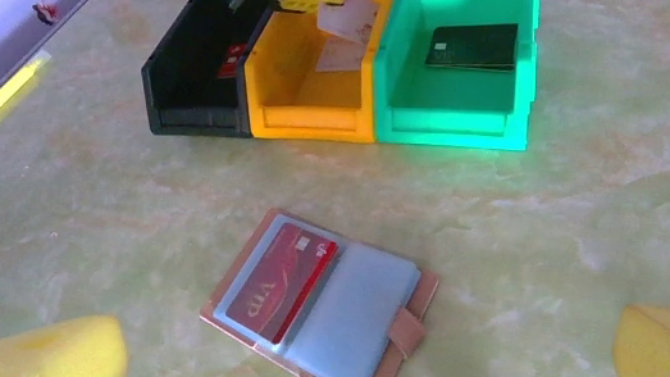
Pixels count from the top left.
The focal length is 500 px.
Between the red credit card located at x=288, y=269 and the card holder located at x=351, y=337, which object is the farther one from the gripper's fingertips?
the red credit card
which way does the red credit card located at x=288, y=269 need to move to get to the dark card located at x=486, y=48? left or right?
right
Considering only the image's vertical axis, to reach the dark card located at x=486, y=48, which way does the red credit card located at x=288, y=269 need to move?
up
